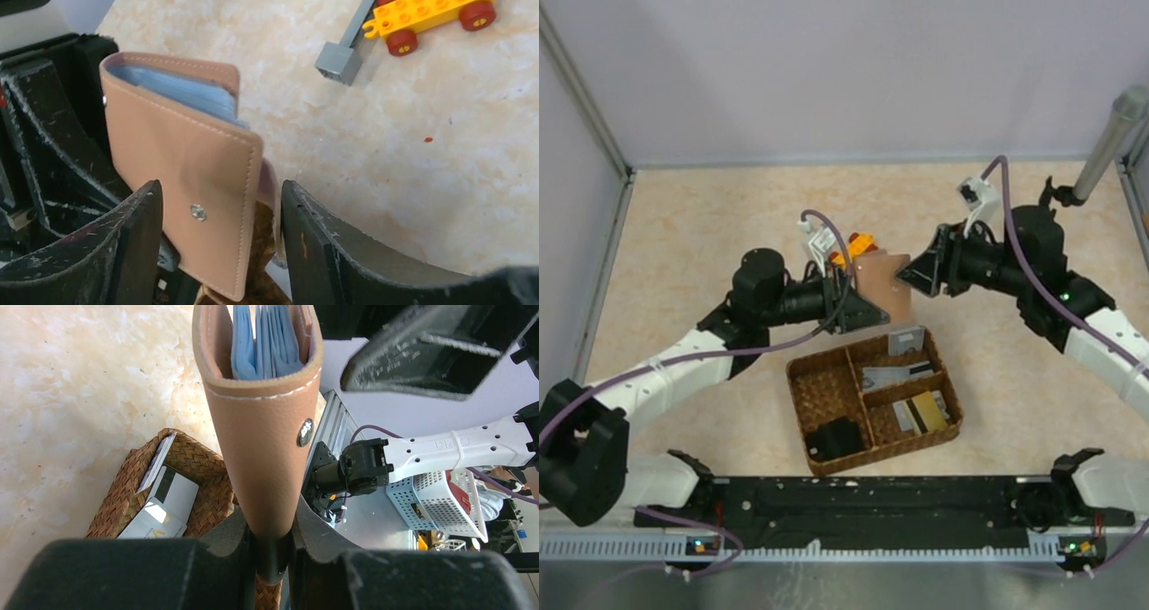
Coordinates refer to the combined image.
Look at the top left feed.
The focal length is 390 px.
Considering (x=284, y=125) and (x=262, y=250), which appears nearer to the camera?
(x=262, y=250)

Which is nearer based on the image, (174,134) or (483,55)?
(174,134)

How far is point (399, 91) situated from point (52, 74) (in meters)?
0.31

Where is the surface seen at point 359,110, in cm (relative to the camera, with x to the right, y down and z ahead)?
(9.0, -4.3, 40.0)

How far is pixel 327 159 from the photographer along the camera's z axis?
404mm

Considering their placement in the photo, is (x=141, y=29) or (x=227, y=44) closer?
(x=227, y=44)

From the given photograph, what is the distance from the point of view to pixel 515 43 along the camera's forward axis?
0.35 metres

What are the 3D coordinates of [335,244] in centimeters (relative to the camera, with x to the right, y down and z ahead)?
(1.4, 2.0, 8.8)

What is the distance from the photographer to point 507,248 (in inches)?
12.52

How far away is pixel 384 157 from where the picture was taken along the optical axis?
0.38 meters

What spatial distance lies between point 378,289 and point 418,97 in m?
0.35

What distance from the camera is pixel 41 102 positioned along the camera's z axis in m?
0.17

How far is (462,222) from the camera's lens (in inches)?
13.22

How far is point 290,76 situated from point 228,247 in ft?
1.01

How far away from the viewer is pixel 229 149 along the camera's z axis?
0.14 m

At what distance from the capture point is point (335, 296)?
76mm

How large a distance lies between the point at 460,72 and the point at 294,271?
313 millimetres

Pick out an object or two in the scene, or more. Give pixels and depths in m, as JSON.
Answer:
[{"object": "grey bar", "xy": [356, 24], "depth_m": 0.398}, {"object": "orange toy car", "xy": [432, 4], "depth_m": 0.361}]
